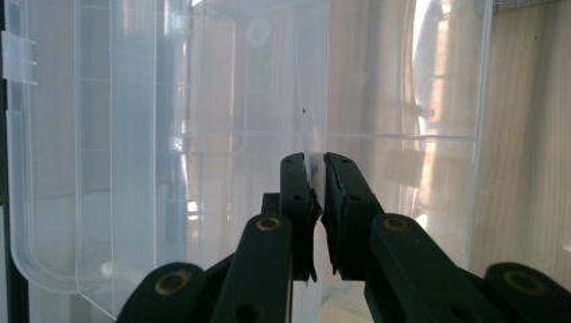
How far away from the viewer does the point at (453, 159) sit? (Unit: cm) around 24.8 centimetres
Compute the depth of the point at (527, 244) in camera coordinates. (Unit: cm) around 22.1 centimetres
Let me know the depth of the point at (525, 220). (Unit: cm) around 22.1 centimetres
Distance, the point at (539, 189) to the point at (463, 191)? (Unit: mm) around 49 millimetres
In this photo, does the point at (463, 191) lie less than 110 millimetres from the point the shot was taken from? no
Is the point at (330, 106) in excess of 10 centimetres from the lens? yes
